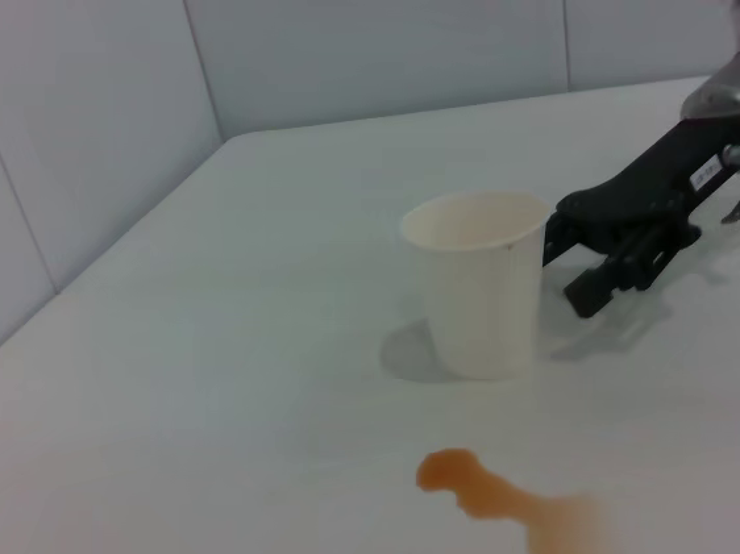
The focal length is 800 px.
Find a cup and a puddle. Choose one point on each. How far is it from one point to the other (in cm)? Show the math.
Cup: at (479, 279), depth ≈ 37.2 cm
Puddle: at (516, 505), depth ≈ 33.1 cm
Offset across the image ≈ 9.5 cm
Depth offset = 37.2 - 33.1 = 4.1 cm
Straight-line distance = √(offset across the image² + depth offset²) = √(9.5² + 4.1²) = 10.3 cm
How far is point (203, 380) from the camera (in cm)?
46.1
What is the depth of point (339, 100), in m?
0.864
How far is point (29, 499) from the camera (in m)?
0.393
